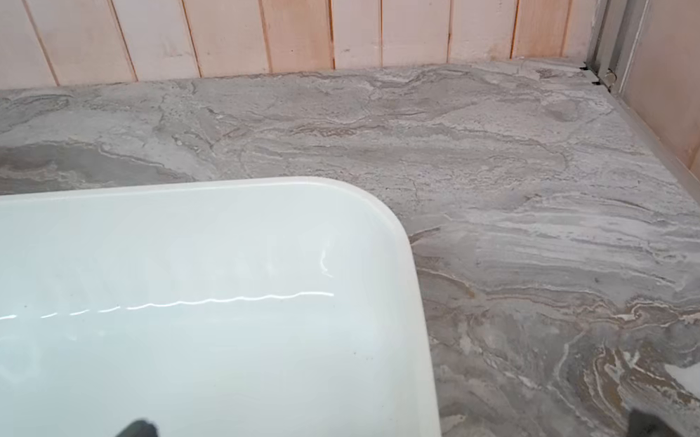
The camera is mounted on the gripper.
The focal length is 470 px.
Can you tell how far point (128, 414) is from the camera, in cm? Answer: ~21.4 centimetres
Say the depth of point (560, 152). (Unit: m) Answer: ~0.330 metres
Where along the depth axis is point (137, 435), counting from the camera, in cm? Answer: ~9.3 centimetres
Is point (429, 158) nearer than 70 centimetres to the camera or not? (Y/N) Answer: Y
